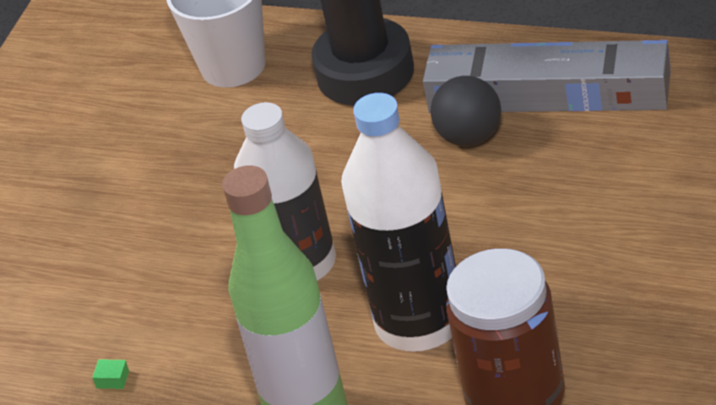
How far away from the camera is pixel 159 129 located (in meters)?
1.91

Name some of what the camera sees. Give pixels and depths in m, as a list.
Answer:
- bottle (398, 229): 1.586 m

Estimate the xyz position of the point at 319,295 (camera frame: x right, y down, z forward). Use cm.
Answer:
(-2.6, 6.4, 156.0)

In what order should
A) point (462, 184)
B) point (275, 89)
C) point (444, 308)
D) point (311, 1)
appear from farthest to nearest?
point (311, 1) → point (275, 89) → point (462, 184) → point (444, 308)

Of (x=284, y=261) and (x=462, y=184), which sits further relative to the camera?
(x=462, y=184)

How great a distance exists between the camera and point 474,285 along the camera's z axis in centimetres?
154.5

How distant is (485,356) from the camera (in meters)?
1.55

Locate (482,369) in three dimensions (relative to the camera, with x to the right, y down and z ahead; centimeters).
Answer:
(8.5, 11.5, 155.8)

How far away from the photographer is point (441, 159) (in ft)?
5.97

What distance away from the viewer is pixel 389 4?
3.37 metres

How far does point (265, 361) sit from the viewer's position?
156.6 centimetres

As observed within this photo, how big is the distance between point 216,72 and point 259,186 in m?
0.45

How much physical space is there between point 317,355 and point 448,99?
0.30 m

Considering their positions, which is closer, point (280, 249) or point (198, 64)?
point (280, 249)

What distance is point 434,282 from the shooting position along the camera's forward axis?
64.19 inches

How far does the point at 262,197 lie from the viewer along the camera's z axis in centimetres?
148.4

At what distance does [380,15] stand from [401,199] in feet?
1.06

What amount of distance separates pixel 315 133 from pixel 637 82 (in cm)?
26.7
